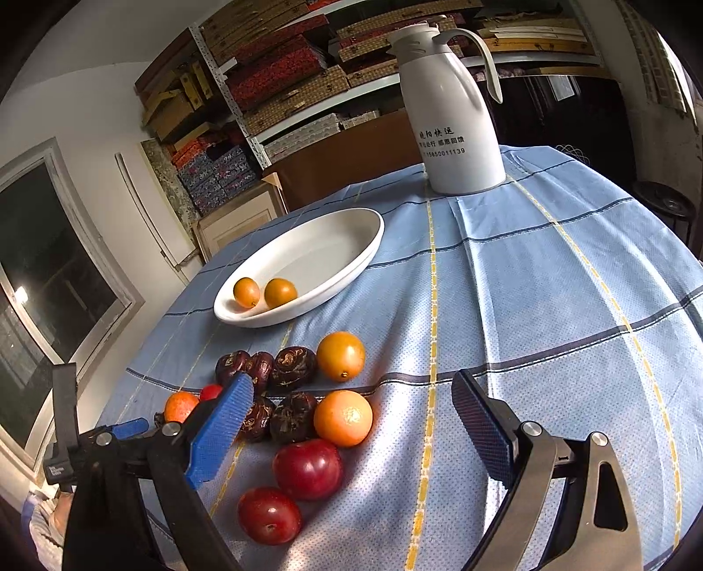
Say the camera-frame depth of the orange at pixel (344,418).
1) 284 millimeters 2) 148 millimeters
2) 148 millimeters
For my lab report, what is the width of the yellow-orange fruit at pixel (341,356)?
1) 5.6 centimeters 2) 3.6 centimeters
2) 3.6 centimeters
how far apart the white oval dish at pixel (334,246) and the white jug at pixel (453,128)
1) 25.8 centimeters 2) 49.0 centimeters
1) 25.8 centimeters
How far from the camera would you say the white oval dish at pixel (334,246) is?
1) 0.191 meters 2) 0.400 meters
2) 0.400 meters
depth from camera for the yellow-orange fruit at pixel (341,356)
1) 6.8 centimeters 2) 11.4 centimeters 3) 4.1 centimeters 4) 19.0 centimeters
4) 19.0 centimeters
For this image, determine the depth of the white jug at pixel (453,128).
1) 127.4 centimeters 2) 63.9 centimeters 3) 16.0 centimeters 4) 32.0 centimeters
4) 32.0 centimeters
